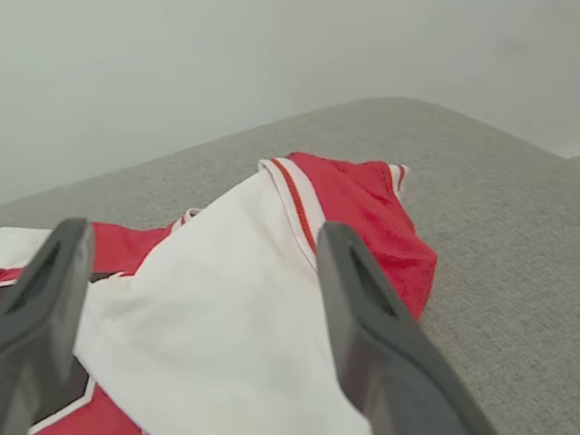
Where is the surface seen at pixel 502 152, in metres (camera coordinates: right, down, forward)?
(0.137, -0.044, 0.397)

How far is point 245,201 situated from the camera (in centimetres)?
23.5

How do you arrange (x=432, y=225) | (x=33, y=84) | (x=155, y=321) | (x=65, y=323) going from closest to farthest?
(x=65, y=323)
(x=155, y=321)
(x=432, y=225)
(x=33, y=84)

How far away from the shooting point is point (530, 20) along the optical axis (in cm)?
74.4

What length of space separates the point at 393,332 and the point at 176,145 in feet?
1.880

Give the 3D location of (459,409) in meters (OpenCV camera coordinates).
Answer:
(0.020, 0.024, 0.077)

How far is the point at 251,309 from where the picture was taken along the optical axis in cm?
20.3

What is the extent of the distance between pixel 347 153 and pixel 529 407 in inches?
8.65

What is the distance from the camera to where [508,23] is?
2.401 ft

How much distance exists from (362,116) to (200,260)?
30.0 centimetres

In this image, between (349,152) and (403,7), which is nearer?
(349,152)

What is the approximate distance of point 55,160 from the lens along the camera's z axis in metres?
0.590

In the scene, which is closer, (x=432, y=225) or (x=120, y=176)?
(x=432, y=225)

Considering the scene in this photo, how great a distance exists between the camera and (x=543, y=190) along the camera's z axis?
0.349 m

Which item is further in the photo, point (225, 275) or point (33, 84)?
point (33, 84)

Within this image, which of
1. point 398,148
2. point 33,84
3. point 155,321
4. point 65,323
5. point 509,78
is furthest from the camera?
point 509,78

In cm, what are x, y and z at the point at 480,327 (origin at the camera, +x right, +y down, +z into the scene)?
(7.7, 4.5, 25.7)

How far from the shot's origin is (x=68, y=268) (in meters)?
0.089

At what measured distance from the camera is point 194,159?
43.4 centimetres

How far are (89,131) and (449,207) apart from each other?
40.2 centimetres

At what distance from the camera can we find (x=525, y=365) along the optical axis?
240mm

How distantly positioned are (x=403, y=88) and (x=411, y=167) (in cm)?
36.2

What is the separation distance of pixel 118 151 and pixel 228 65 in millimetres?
153
